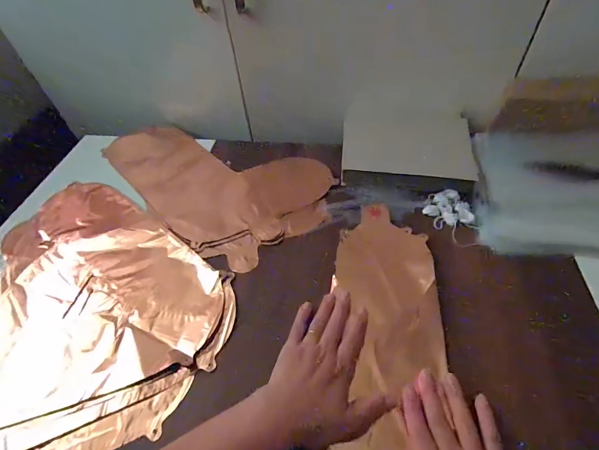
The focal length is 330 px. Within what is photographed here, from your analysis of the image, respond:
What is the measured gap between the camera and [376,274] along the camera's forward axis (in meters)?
0.437

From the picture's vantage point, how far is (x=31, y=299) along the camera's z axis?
44.2 centimetres

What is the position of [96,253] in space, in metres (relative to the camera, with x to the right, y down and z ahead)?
(-0.299, 0.042, 0.490)

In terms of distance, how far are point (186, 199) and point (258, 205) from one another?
0.429ft

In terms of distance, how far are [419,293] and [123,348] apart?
1.193 feet

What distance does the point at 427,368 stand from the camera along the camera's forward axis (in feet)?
1.157

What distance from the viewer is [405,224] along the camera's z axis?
484 mm

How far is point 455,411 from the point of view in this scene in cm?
32.3

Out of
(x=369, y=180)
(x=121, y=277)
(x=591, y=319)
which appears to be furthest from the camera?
(x=369, y=180)

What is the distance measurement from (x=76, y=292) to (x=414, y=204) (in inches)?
19.55

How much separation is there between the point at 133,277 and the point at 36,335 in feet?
0.409

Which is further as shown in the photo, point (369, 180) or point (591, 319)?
point (369, 180)

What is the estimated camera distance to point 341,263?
1.479ft

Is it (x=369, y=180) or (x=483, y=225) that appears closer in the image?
(x=483, y=225)

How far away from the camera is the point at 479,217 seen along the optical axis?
1.566ft

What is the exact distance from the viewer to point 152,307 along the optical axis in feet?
1.394

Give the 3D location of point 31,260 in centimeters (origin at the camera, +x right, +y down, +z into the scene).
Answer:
(-39.8, 5.3, 49.3)

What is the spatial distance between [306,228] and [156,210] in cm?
25.8

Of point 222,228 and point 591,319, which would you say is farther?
point 222,228

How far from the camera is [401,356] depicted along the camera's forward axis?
36.8 cm

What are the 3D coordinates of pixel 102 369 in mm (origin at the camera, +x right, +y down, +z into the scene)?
(-225, 165, 381)

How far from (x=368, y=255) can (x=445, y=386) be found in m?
0.178

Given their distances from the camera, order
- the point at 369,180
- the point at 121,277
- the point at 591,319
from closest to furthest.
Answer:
1. the point at 591,319
2. the point at 121,277
3. the point at 369,180
